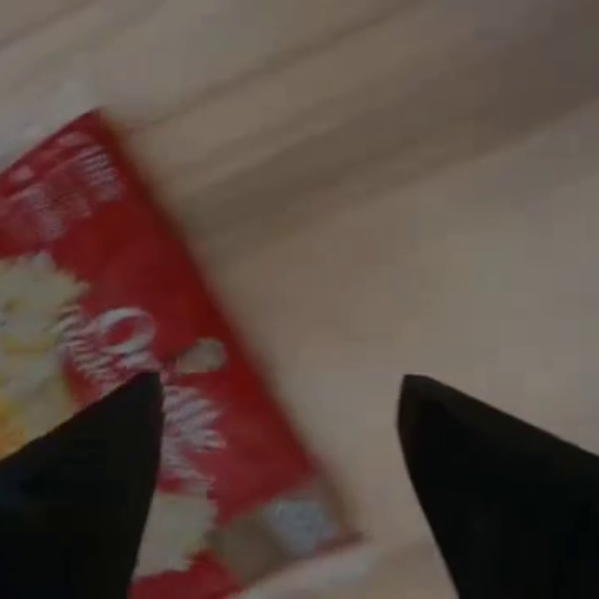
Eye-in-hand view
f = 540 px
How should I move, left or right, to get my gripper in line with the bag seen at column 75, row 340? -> left
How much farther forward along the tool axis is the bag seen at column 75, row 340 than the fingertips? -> roughly 0.062 meters
